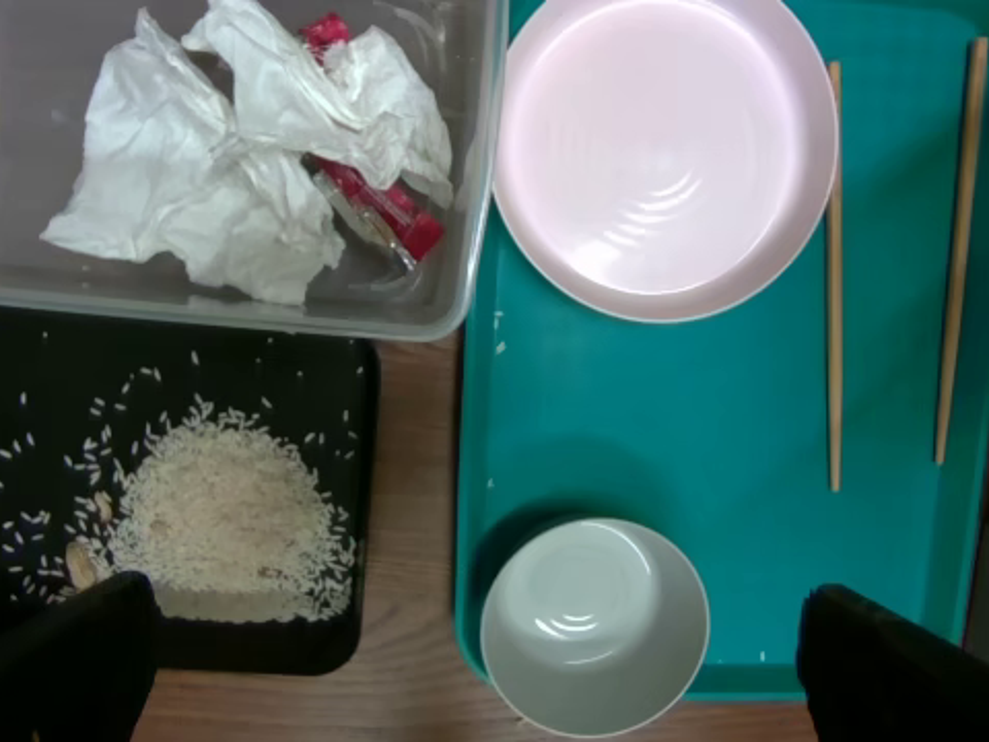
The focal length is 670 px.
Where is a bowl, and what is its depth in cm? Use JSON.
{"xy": [596, 604], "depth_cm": 39.3}
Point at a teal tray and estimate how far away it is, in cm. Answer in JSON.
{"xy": [648, 423], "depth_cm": 38.5}
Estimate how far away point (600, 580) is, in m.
0.391
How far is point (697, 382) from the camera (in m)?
0.384
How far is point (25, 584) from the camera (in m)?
0.369
